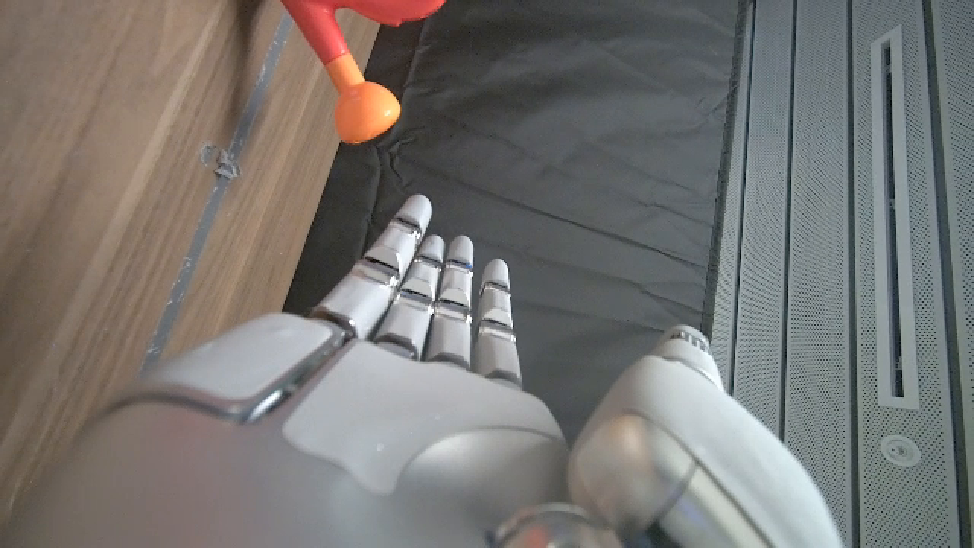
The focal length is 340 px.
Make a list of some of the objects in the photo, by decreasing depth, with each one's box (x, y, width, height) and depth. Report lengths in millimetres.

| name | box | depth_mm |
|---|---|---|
| black fabric sheet | [286, 0, 451, 440] | 732 |
| red and orange toy | [282, 0, 162, 143] | 268 |

